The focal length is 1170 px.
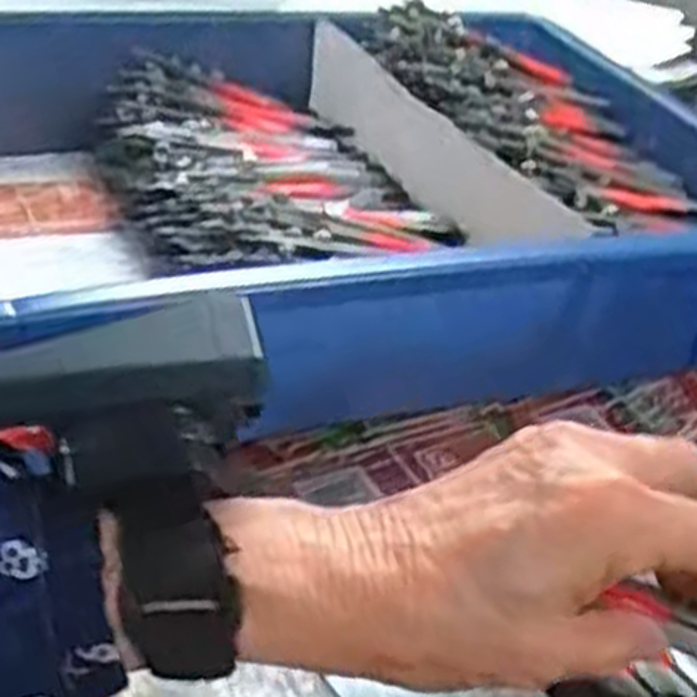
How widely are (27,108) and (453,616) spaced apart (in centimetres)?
41.6

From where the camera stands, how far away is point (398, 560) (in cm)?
28.8

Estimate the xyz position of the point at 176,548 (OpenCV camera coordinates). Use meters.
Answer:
(-0.041, 0.048, 0.277)

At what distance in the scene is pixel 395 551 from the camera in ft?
0.951

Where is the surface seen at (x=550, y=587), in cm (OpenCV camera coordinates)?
(5.0, 6.0, 28.5)

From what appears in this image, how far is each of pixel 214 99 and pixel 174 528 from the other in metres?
0.364

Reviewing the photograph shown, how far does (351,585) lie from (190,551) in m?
0.039

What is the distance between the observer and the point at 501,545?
11.26 inches

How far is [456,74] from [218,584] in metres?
0.374

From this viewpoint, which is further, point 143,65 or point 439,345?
point 143,65

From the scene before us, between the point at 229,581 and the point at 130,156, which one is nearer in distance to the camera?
the point at 229,581

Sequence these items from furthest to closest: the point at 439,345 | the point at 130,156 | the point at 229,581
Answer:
the point at 130,156
the point at 439,345
the point at 229,581

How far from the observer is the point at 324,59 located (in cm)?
63.7

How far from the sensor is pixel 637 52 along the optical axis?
80.4cm

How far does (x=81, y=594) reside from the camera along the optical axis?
0.272 m

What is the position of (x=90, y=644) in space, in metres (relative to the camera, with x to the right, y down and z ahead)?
(-0.060, 0.069, 0.269)

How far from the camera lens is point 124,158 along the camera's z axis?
57.6 centimetres

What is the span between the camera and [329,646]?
0.933ft

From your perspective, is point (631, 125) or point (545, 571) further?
point (631, 125)

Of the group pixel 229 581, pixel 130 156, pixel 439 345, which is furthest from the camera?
pixel 130 156

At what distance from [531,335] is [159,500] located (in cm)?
22.5

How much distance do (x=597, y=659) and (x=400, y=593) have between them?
6.6cm

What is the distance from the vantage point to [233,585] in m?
0.276
